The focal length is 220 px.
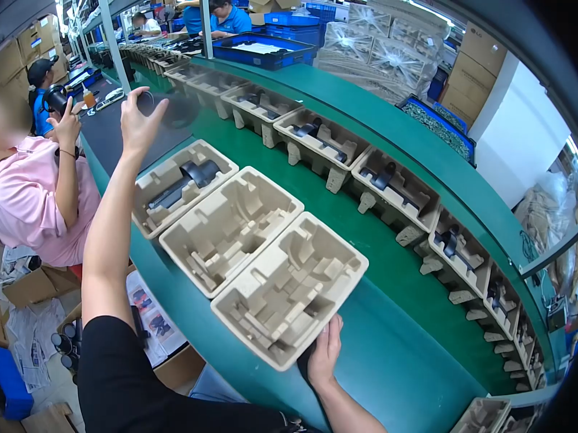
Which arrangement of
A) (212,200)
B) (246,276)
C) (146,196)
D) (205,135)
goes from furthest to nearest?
1. (205,135)
2. (146,196)
3. (212,200)
4. (246,276)

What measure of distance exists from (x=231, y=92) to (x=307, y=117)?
25.8 centimetres

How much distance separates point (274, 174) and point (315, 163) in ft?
0.383

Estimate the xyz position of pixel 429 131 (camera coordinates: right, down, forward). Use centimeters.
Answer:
(64.7, -37.8, 80.0)

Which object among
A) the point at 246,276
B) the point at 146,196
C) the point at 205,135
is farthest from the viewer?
the point at 205,135

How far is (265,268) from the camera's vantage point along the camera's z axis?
323mm

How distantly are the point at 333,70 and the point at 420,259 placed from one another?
1796 mm

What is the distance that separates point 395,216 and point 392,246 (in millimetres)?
78

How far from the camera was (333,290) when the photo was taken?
325 millimetres

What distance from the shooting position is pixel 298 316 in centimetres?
32.0

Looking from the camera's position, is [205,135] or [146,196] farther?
[205,135]

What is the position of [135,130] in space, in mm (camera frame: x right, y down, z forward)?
(-237, -139, 267)

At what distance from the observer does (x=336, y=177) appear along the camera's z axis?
0.513 meters

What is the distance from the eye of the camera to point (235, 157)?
638mm

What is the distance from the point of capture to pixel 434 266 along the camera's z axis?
0.419 m

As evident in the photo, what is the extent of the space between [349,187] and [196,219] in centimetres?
39.7

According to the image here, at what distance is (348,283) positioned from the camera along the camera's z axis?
326mm

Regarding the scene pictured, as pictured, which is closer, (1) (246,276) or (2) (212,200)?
(1) (246,276)

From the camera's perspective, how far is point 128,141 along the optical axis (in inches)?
10.38

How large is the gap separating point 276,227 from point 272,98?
45.9cm

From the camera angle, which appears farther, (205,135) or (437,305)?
(205,135)

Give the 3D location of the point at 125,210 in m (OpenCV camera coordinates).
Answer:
(-0.240, -0.010, 0.262)

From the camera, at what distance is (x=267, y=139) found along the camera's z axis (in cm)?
59.8
